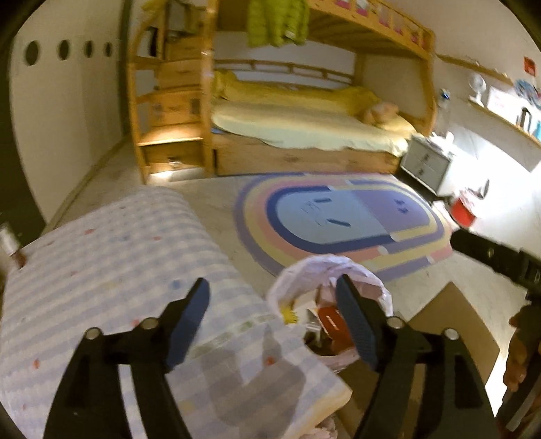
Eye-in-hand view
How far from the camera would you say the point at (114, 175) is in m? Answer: 1.33
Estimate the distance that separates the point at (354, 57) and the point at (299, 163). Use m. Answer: 2.22
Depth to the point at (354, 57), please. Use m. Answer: 2.15
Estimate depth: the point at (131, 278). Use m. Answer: 0.23
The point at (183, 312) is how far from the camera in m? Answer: 0.08
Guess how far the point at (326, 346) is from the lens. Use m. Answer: 0.44
